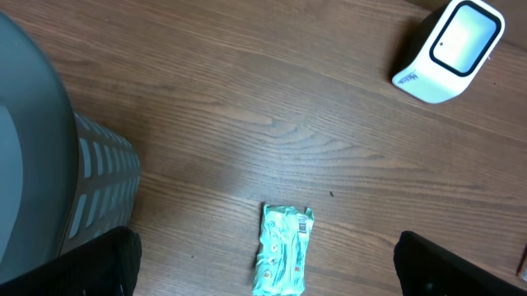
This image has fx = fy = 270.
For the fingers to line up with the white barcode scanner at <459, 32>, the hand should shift 26 cm to the right.
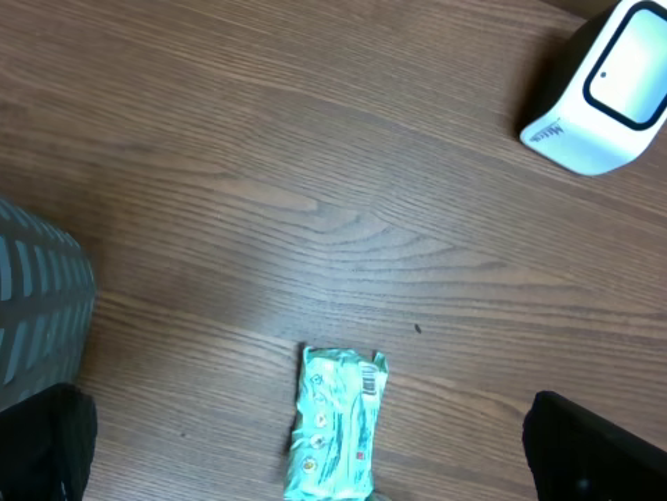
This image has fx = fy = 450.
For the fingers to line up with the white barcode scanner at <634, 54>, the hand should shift 26 cm to the right.
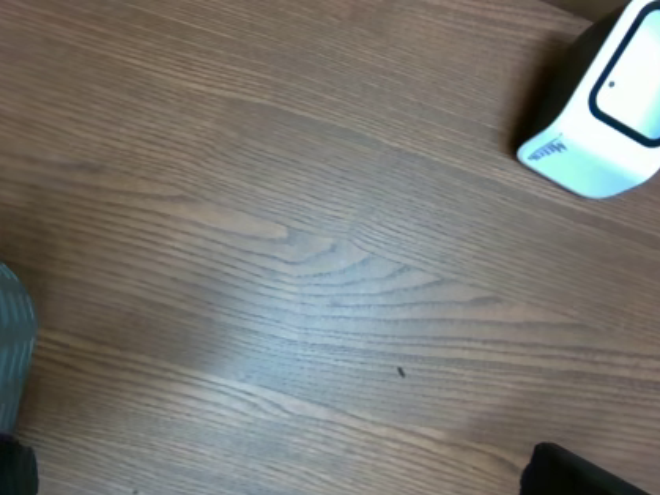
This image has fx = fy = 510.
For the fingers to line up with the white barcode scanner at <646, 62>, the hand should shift 26 cm to the right.
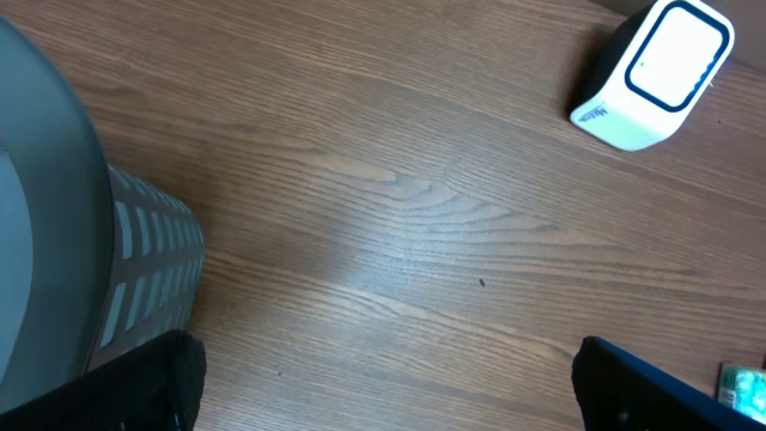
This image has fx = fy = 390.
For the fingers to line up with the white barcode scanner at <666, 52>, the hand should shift 26 cm to the right.
